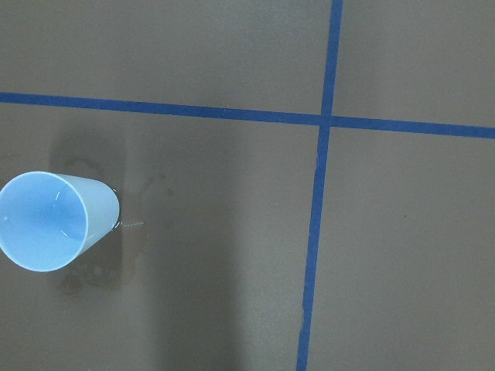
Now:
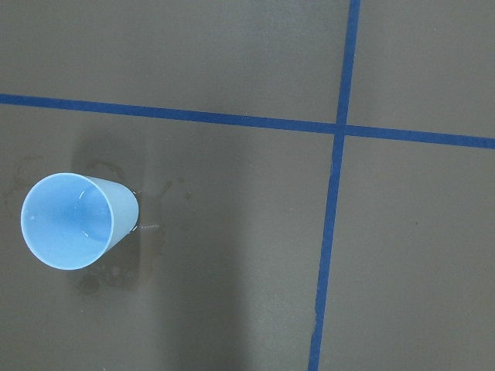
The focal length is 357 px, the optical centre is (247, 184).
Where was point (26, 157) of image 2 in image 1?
[2, 155]
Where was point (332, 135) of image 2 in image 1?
[317, 127]
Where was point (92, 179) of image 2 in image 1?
[66, 178]
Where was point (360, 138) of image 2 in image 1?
[346, 130]
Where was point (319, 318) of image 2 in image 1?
[306, 315]
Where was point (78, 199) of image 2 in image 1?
[55, 197]
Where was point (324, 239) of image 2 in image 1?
[310, 234]
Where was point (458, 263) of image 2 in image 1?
[448, 256]
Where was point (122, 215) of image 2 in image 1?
[99, 213]
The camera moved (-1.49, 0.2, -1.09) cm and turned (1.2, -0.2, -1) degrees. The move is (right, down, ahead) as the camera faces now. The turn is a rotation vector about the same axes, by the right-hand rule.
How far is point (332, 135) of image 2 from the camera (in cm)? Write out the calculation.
Match in image 1: (317, 127)
Lens distortion: small
Without the rotation = (317, 127) rotated by (-1.2, 0.2, 1) degrees = (319, 136)
Parallax in x = 319 - 332 = -13 px
Pixels from centre = 319 - 247 = 72 px
Depth = (focal length × move right - pixels from centre × move ahead) / parallax = (357 × (-1.49) - 72 × (-1.09)) / (-13) = (-531.93 - (-78.48)) / (-13) = -453.45 / (-13) = 34.9 cm
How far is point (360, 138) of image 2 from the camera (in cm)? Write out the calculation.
Match in image 1: (346, 130)
Lens distortion: small
Without the rotation = (346, 130) rotated by (-1.2, 0.2, 1) degrees = (348, 139)
Parallax in x = 348 - 360 = -12 px
Pixels from centre = 348 - 247 = 101 px
Depth = (focal length × move right - pixels from centre × move ahead) / parallax = (357 × (-1.49) - 101 × (-1.09)) / (-12) = (-531.93 - (-110.09)) / (-12) = -421.84 / (-12) = 35.2 cm
